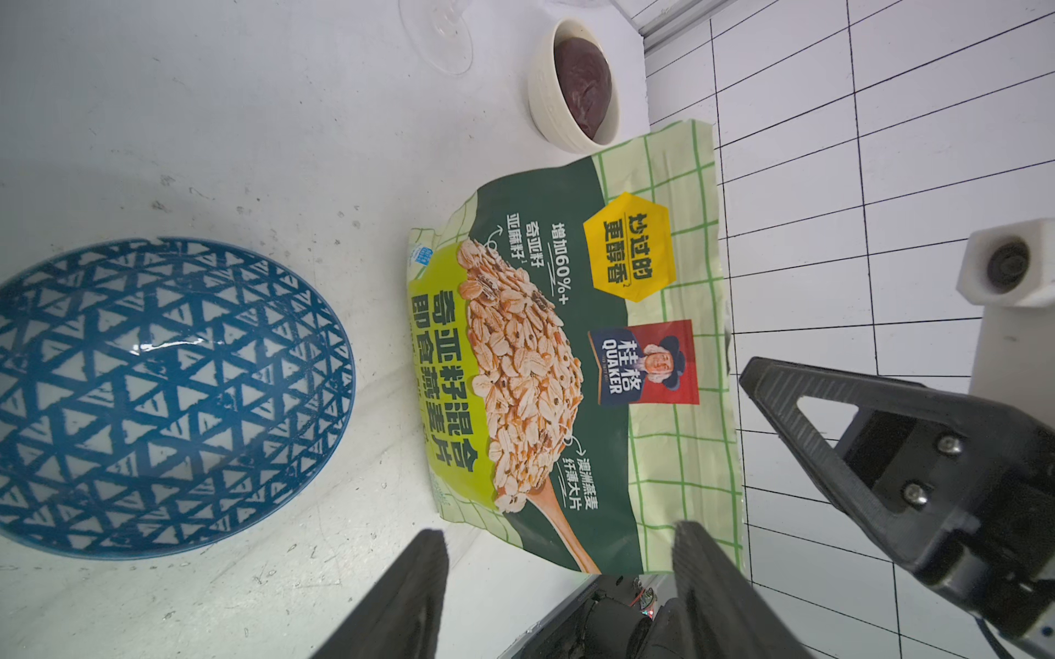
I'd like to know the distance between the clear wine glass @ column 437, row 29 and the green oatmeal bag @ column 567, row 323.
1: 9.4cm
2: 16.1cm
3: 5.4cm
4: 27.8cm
4: 27.8cm
